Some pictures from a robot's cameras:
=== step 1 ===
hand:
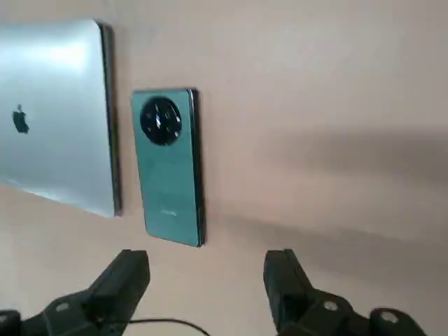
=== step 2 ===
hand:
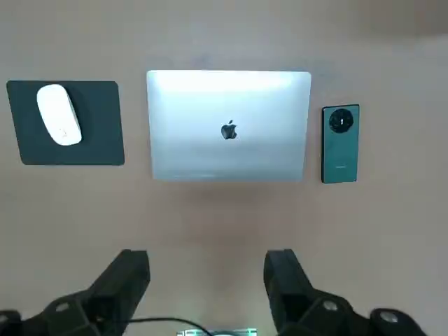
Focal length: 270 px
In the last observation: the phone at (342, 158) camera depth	22 inches
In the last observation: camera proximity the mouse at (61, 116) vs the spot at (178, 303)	the mouse at (61, 116)
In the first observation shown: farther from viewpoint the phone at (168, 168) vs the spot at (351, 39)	the phone at (168, 168)
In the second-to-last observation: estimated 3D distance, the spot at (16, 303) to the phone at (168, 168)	19 inches
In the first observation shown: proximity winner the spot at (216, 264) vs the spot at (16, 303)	the spot at (216, 264)
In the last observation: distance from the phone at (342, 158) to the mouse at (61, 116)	22 inches
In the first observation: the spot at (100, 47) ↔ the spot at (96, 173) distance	5 inches
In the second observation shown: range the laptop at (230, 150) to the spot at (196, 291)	14 inches
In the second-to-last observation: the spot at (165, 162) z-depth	10 inches
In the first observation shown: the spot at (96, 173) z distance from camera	12 inches
